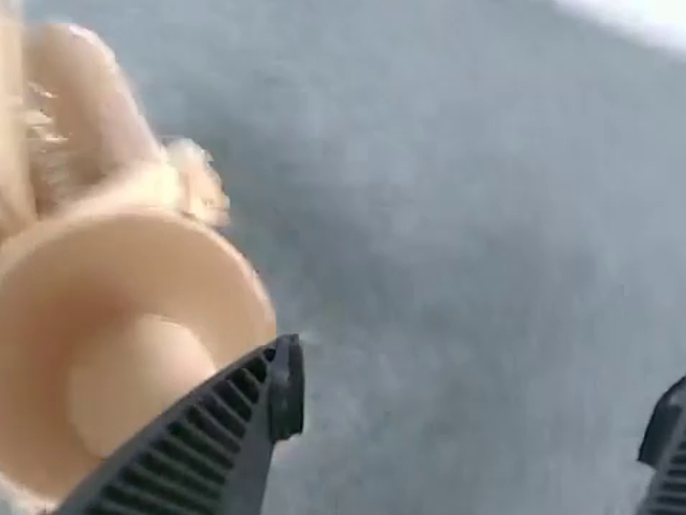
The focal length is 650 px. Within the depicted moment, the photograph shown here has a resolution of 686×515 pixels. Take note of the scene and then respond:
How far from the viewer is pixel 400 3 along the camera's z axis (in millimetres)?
428

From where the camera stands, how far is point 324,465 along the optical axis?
1.091 feet

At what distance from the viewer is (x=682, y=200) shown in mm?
443

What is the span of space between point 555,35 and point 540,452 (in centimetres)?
28.0

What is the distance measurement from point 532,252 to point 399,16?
17.5cm

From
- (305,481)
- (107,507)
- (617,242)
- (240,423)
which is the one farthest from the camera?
(617,242)

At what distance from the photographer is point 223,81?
378mm

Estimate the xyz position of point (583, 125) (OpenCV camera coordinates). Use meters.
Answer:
(0.161, -0.088, 0.439)

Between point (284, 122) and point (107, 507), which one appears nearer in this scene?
point (107, 507)

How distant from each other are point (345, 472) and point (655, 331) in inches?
8.41

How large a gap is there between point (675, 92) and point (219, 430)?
1.539ft

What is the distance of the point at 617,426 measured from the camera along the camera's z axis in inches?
15.00

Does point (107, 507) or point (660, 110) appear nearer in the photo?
point (107, 507)

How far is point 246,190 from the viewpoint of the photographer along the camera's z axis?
1.187 ft

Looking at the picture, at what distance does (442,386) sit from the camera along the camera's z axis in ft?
1.183

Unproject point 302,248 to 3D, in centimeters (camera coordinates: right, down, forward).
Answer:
(-2.2, -0.5, 36.1)

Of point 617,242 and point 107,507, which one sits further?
point 617,242

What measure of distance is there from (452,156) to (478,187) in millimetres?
25

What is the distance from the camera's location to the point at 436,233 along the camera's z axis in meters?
0.386

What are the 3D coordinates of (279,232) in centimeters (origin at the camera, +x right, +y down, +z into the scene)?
(-3.5, -1.4, 36.0)

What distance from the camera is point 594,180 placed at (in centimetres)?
42.9

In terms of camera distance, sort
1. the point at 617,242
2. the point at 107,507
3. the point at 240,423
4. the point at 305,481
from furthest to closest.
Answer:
the point at 617,242 > the point at 305,481 > the point at 240,423 > the point at 107,507

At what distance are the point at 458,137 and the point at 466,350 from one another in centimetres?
13.4
